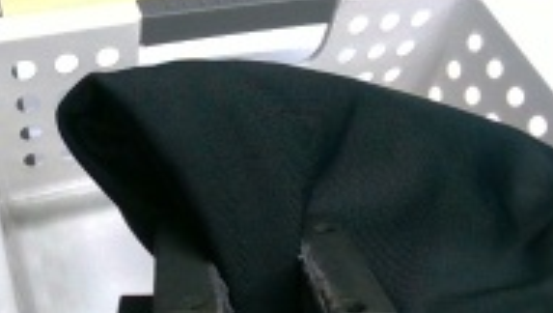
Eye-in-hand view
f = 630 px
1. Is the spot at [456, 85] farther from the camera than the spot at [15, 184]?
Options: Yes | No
Yes
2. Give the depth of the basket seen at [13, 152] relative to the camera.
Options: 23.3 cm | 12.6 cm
23.3 cm
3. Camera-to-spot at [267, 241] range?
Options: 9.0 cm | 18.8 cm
9.0 cm
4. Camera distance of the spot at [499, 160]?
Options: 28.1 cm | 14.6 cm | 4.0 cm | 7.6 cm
14.6 cm
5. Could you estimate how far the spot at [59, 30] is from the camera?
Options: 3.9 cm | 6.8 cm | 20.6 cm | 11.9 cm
20.6 cm
